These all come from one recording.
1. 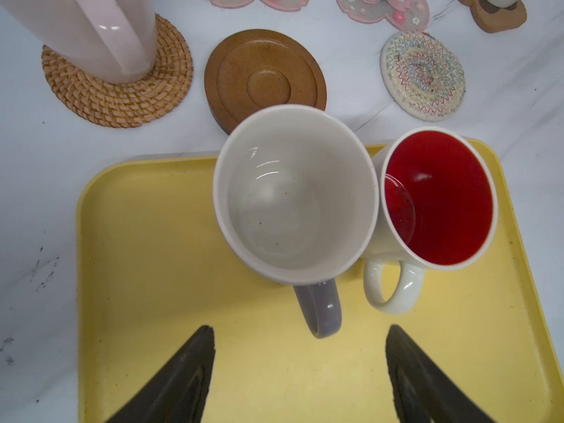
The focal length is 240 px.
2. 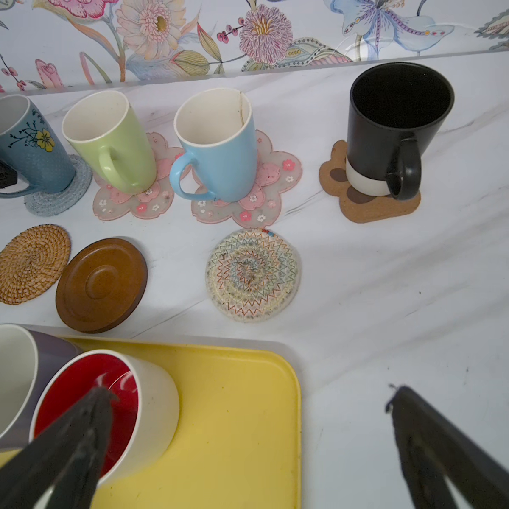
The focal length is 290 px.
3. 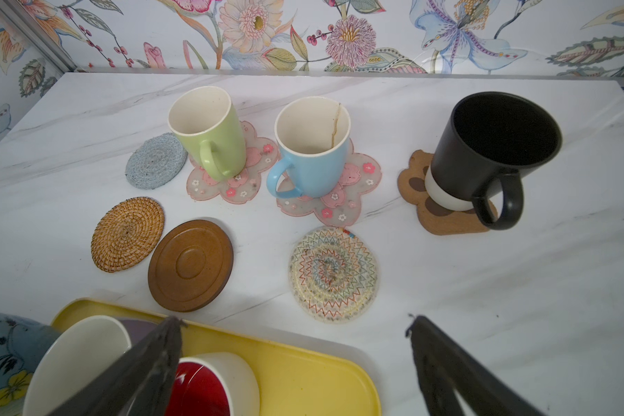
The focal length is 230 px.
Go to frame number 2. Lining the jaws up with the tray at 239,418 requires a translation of 0.2 inches left and 6.4 inches down.
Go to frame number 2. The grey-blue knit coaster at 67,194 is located 17.1 inches from the end effector's fingertips.
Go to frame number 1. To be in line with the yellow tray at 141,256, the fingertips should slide 4.5 inches left.
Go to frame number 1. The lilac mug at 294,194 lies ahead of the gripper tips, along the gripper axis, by 4.8 inches.
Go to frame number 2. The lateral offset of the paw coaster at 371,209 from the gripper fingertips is 5.8 inches right.
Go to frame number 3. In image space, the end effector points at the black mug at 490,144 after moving up.
